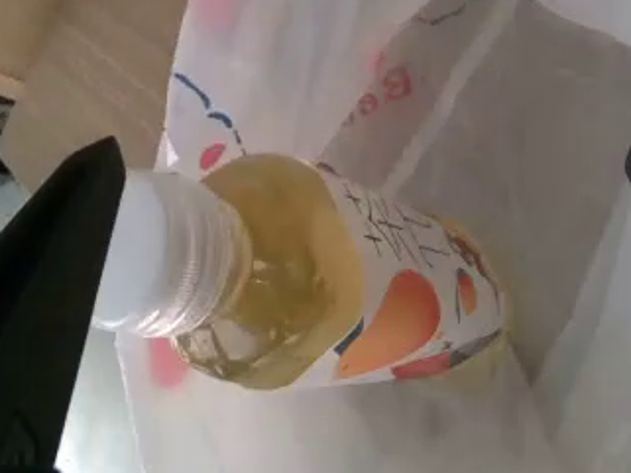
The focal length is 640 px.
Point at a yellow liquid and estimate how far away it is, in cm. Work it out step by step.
Location: (291, 309)
Endpoints: (258, 386), (297, 162)
Size in the image = √((297 - 258)² + (386 - 162)²) = 227 px
Real size ≈ 6.0 cm
Distance = focal length · real size / size in the image = 640 · 6.0 / 227 = 16.9 cm
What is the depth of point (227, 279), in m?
0.15
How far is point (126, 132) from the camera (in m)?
0.37
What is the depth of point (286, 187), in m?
0.17
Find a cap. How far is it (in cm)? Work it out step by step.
Location: (177, 252)
Endpoints: (160, 336), (196, 181)
Size in the image = √((196 - 160)² + (336 - 181)²) = 159 px
Real size ≈ 3.5 cm
Distance = focal length · real size / size in the image = 640 · 3.5 / 159 = 14.1 cm
